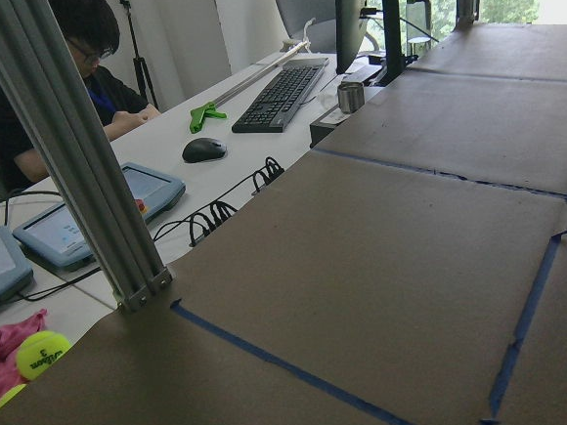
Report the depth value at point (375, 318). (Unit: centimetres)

About 47.8 centimetres.

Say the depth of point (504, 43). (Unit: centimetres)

About 110.7 centimetres.

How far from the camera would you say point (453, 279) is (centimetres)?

About 50.6 centimetres.

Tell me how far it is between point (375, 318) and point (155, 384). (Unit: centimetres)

About 23.4 centimetres.

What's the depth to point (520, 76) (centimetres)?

About 93.0 centimetres.

